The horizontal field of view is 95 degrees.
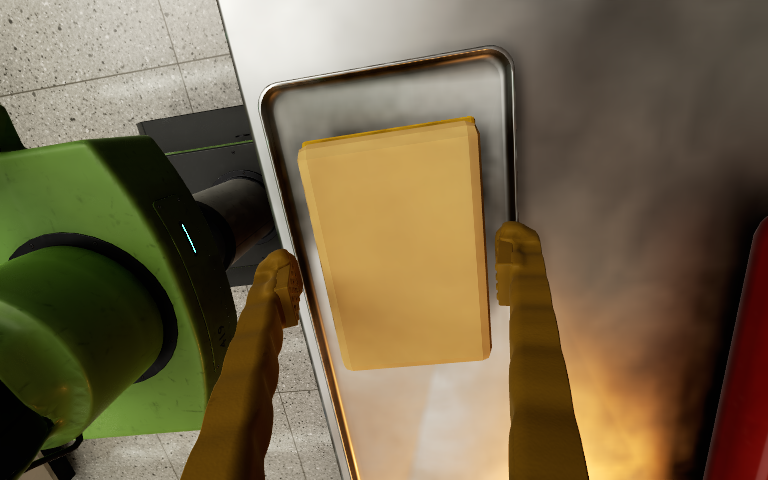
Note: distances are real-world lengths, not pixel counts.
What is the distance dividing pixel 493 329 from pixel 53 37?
144.4 cm

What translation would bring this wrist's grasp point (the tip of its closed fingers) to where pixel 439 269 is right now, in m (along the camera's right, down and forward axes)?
(0.020, 0.005, -0.009)

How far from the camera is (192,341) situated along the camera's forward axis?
420 mm

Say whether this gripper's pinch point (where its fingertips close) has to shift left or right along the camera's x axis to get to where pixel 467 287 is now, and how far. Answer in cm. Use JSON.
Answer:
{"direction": "right", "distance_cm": 3.4}

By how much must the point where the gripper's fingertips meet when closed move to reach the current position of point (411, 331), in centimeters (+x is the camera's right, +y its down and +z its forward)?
(0.8, 3.7, 0.3)

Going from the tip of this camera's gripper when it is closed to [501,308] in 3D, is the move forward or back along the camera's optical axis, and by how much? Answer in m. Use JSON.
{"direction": "forward", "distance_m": 0.040}

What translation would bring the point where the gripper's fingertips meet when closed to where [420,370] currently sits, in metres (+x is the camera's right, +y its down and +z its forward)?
(0.019, 0.077, 0.059)

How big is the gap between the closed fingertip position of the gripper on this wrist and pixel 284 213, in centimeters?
6.7

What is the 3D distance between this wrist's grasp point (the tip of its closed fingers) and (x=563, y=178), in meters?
0.100

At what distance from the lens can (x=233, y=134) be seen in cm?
92.7

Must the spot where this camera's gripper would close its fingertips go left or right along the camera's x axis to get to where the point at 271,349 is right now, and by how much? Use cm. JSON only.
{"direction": "left", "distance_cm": 4.0}

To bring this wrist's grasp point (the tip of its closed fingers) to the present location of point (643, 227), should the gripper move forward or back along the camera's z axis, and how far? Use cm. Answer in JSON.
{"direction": "forward", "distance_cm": 2.0}

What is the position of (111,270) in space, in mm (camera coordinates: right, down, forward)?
(-286, 32, 370)

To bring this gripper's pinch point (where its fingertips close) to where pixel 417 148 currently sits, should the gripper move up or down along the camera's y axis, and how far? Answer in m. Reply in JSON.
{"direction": "up", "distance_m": 0.047}

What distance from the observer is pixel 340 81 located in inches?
6.91

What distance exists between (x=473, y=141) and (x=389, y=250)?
2.34 inches

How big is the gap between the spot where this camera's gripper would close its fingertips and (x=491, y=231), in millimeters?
61

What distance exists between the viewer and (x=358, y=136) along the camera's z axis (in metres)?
0.164

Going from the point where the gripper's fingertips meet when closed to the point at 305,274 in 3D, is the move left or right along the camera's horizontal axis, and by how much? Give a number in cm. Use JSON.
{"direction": "left", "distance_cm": 5.2}

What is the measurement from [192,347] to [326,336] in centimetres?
28.3
